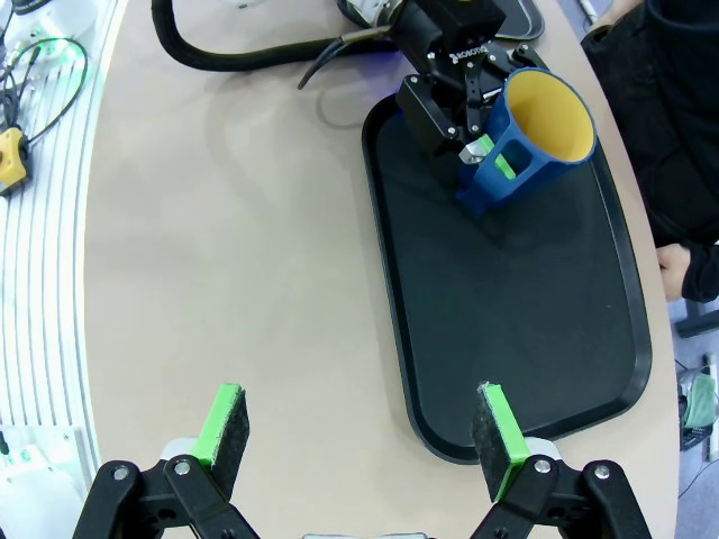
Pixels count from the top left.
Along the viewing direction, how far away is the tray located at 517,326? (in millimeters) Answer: About 345 mm
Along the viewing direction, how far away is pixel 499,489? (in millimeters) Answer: About 100 mm
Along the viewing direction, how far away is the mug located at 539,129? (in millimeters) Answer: About 293 mm
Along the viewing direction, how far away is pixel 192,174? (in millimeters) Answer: About 348 mm
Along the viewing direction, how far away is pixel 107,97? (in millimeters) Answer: About 357 mm
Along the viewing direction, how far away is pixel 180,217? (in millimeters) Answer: About 339 mm
